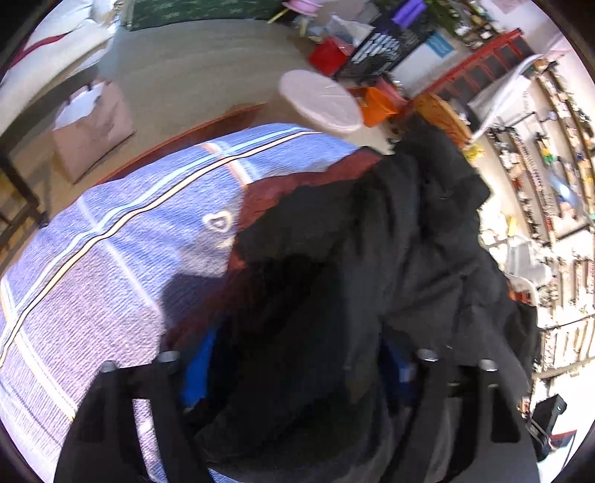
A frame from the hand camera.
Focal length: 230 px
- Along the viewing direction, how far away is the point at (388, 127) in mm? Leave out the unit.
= 1669
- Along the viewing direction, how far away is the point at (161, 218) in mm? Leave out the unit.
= 168
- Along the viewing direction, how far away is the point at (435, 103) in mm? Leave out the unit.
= 1139
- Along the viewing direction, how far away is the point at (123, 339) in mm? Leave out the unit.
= 125
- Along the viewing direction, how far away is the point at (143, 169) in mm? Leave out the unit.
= 176
